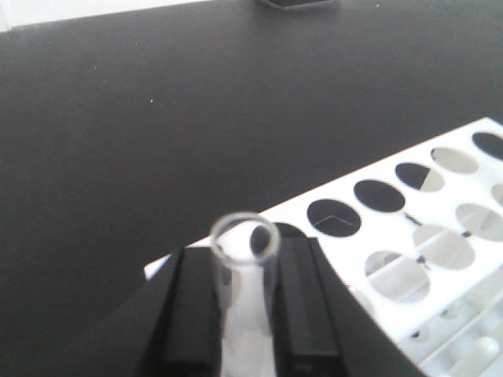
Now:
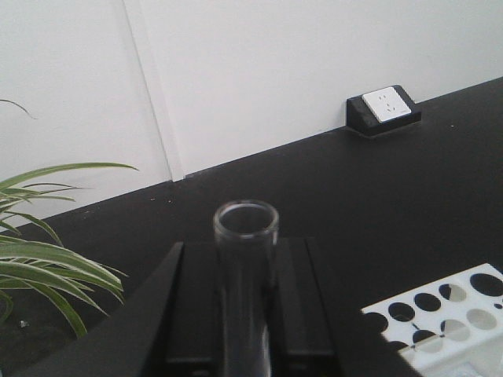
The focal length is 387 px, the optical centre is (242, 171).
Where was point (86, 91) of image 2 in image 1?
out of view
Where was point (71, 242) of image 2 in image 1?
out of view
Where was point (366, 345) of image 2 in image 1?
on the gripper
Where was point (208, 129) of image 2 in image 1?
out of view
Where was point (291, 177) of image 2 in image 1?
[179, 42]
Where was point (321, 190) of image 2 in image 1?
[221, 59]
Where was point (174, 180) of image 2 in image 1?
out of view
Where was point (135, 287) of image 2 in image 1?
out of view
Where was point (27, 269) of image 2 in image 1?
out of view
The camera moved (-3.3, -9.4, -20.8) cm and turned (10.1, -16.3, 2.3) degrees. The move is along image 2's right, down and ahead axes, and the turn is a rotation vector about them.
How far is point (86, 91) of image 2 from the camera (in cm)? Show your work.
Match in image 1: out of view, so can't triangulate
Depth by eye ≈ 70.9 cm
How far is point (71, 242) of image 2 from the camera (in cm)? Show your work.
Match in image 1: out of view, so can't triangulate
Depth by eye ≈ 69.7 cm
